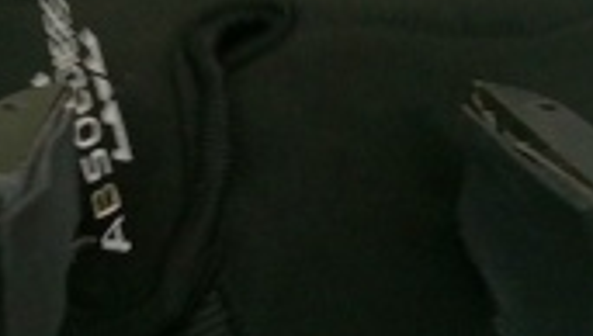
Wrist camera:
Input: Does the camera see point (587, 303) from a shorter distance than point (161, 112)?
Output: Yes
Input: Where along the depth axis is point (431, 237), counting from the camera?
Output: 10.0 centimetres
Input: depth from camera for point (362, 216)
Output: 9.9 centimetres
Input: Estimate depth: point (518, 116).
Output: 8.9 centimetres
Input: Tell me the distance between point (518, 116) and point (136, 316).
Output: 5.0 centimetres
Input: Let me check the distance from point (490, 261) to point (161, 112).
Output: 4.6 centimetres
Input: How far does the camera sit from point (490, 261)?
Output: 9.0 centimetres
